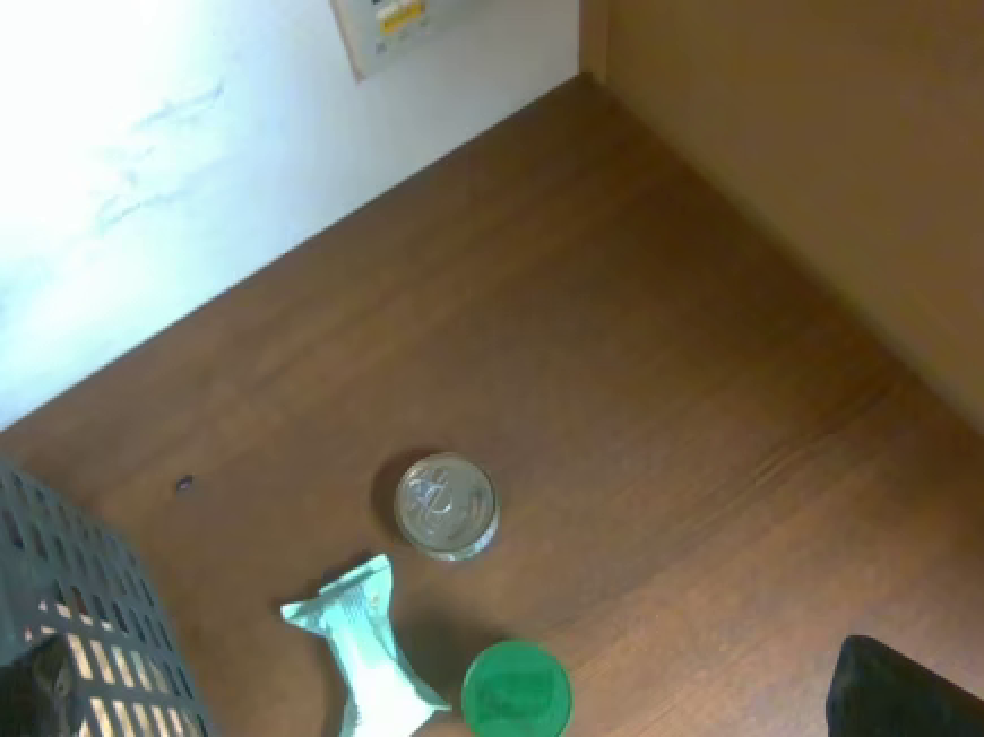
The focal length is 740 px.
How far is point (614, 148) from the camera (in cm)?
68.6
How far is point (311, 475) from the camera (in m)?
0.59
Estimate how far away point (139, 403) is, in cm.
63.6
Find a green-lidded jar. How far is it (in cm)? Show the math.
Location: (519, 686)
Endpoints: (462, 698), (571, 698)
Size in pixels = 571 - 462 = 109 px
Actual size: about 6.4 cm
Distance from the camera = focal length * actual size / size in pixels = 740 * 6.4 / 109 = 43.4 cm
